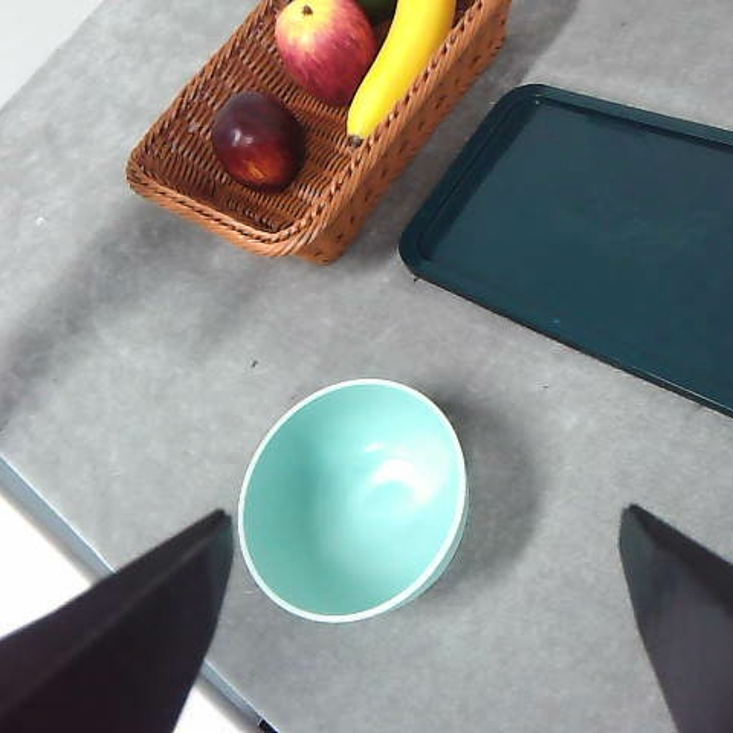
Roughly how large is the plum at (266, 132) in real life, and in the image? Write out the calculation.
Actual size ≈ 6.2 cm
Edge pixels: (227, 172), (289, 111)
Apparent size = sqrt((289 - 227)^2 + (172 - 111)^2) = 87 px
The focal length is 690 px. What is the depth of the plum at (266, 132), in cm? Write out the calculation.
Depth = focal length * actual size / apparent size = 690 * 6.2 / 87 = 49.2 cm
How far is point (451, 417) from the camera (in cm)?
39.7
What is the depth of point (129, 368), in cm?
49.5
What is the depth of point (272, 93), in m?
0.549
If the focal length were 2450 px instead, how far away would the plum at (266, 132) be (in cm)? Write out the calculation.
Depth = focal length * actual size / apparent size = 2450 * 6.2 / 87 = 174.6 cm
